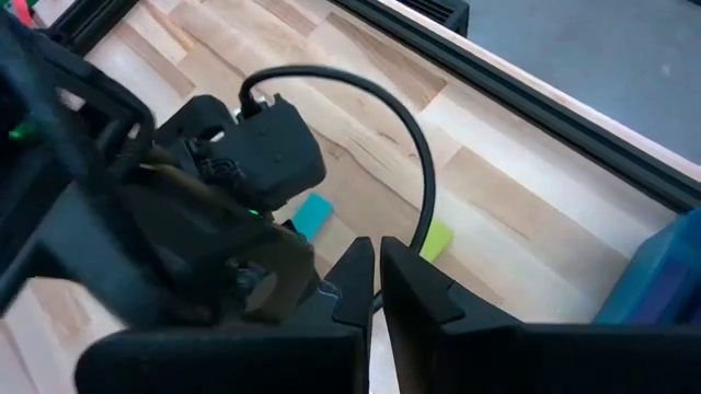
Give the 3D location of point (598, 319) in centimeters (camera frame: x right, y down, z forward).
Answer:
(18.5, 9.2, 26.0)

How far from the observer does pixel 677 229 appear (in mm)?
224

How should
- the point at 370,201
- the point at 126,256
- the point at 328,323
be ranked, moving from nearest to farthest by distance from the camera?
the point at 328,323 → the point at 126,256 → the point at 370,201

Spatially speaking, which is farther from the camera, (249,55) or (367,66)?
(249,55)

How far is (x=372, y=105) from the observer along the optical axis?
0.372 metres

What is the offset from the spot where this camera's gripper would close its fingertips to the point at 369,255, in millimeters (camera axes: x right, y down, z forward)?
(-5, -3, -19)

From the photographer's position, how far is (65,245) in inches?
3.80

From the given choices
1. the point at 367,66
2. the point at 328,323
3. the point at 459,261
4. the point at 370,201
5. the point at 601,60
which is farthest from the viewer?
the point at 601,60

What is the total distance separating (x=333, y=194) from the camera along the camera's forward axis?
355mm

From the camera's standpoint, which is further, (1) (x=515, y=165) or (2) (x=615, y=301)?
(1) (x=515, y=165)

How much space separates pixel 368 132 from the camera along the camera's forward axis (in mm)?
365

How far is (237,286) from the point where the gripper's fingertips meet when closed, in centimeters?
4.9

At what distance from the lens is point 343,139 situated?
0.370m

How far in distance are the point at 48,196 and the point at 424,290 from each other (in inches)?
4.50

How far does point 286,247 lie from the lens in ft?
0.476

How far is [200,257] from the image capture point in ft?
0.325

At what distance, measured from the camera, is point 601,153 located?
0.959 feet

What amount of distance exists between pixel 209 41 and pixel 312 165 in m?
0.356

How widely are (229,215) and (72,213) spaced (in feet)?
0.141

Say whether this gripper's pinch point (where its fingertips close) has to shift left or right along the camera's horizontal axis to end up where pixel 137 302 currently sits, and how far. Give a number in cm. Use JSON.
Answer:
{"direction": "left", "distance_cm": 6.2}

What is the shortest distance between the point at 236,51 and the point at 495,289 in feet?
1.302

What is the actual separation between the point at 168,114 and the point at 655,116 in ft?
4.373

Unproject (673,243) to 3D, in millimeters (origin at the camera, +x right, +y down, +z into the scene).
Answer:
(202, 31, 220)

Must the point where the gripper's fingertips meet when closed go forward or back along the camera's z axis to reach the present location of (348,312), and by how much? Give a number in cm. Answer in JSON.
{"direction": "back", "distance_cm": 4.7}

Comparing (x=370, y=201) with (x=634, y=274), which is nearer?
(x=634, y=274)

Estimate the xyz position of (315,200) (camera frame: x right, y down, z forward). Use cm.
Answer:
(-3.2, 0.7, 35.1)

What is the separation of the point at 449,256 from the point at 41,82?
0.288 m
